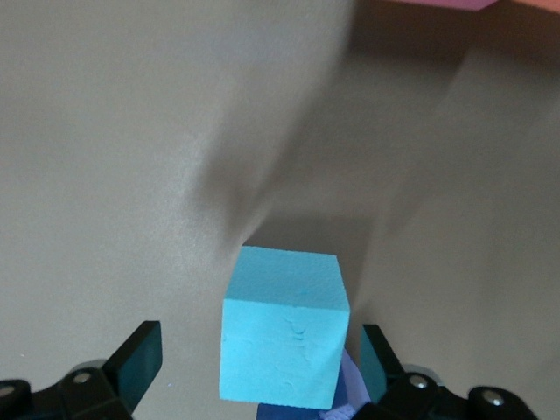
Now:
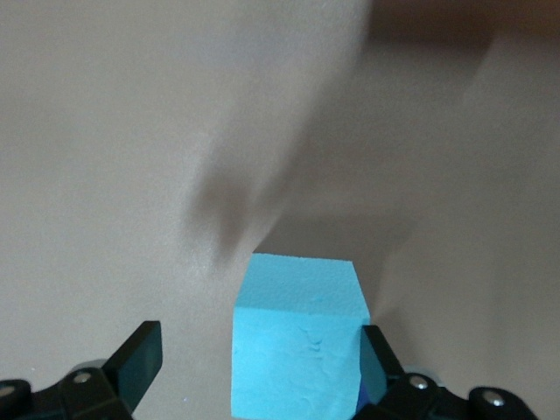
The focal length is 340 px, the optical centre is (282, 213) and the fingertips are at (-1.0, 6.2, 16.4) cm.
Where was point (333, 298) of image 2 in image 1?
[317, 292]
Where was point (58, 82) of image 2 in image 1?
[49, 81]
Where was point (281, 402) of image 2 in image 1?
[266, 386]
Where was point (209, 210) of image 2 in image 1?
[194, 208]
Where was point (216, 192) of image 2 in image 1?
[200, 190]
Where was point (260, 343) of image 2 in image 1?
[247, 332]
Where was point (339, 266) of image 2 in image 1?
[323, 260]
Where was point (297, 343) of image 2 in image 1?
[282, 332]
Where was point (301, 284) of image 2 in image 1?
[287, 278]
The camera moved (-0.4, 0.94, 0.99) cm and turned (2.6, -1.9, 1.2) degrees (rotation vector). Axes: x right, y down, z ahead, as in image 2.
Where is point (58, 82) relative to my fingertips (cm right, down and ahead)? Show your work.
Same point in image 1: (49, 81)
Lens distortion: small
Corrected for the turn = (49, 81) rotated by (-2.6, 1.9, -1.2) degrees = (66, 106)
Disparity in y = 106 - 82 = 24 px
Pixels from centre = 106 - 213 = -107 px
Depth = (focal length × move down - pixels from centre × move ahead) / disparity = (340 × 0.94 - (-107) × 0.99) / 24 = (319.6 - (-105.93)) / 24 = 425.53 / 24 = 17.7 cm
Right of the camera ≈ -11.8 cm
Down from the camera ≈ -6.9 cm
From the fingertips = (right, down, depth) - fingertips = (-11.8, -6.9, 17.7) - (-1.0, 6.2, 16.4) = (-10.8, -13.1, 1.3) cm
Between the fingers? no
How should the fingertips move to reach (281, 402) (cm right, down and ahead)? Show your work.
Same point in image 1: (266, 386)
Lens distortion: small
Corrected for the turn = (266, 386) rotated by (-2.6, 1.9, -1.2) degrees = (281, 406)
Disparity in y = 406 - 402 = 4 px, too small to triangulate
Estimated depth ≈ 15.3 cm
Right of the camera = (x - centre x) × depth / focal length = (281 - 282) × 15.3 / 340 = 0.0 cm
Down from the camera = (y - centre y) × depth / focal length = (402 - 213) × 15.3 / 340 = 8.5 cm
From the fingertips = (right, down, depth) - fingertips = (0.0, 8.5, 15.3) - (-1.0, 6.2, 16.4) = (1.0, 2.3, -1.1) cm
Between the fingers? no
